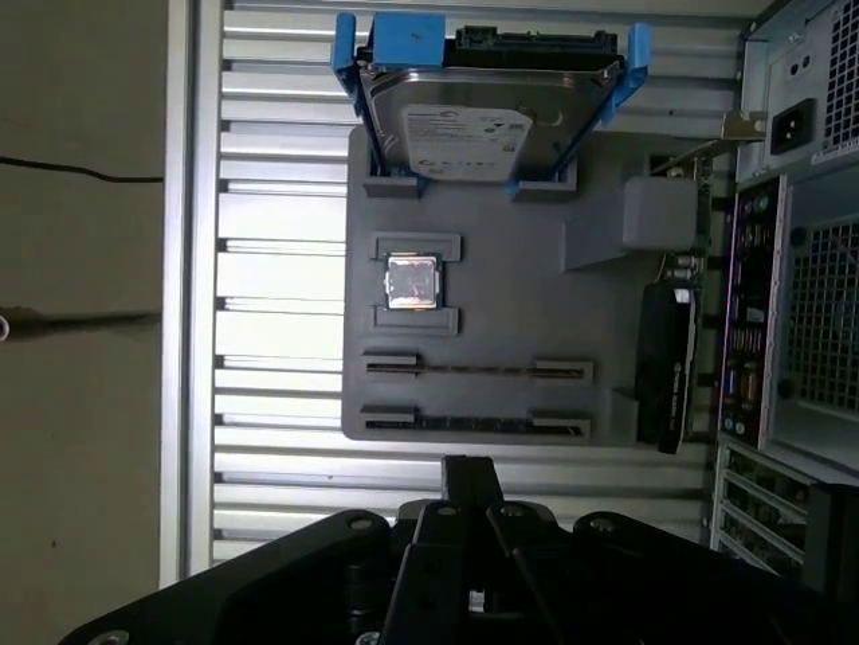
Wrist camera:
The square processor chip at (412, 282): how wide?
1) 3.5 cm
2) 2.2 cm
1
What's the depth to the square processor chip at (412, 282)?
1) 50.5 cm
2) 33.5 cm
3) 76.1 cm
2
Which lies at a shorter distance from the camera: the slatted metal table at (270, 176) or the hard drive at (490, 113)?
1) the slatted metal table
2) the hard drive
2
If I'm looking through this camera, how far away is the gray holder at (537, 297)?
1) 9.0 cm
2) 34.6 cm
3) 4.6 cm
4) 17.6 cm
2
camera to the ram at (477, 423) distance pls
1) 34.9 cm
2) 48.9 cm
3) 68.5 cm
1
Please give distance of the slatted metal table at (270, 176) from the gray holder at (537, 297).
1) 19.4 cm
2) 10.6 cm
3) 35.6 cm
1
